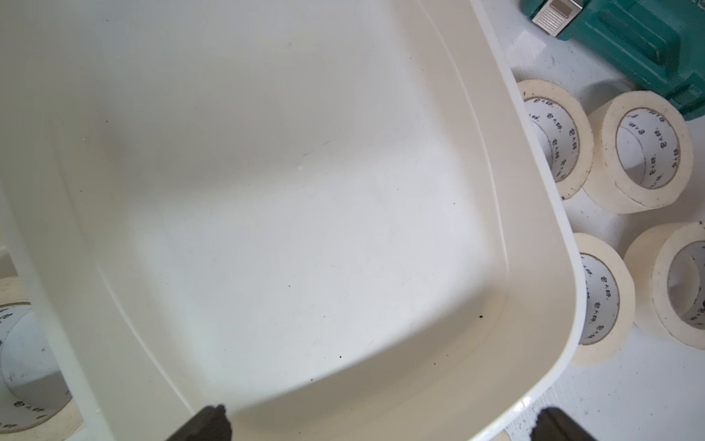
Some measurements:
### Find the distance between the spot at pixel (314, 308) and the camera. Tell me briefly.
It's roughly 28.1 cm from the lens.

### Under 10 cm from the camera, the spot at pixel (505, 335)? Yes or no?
no

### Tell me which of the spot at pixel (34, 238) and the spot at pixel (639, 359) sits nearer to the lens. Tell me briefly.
Pretty sure it's the spot at pixel (34, 238).

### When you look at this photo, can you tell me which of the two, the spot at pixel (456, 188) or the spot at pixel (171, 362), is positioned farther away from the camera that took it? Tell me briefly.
Farther: the spot at pixel (456, 188)

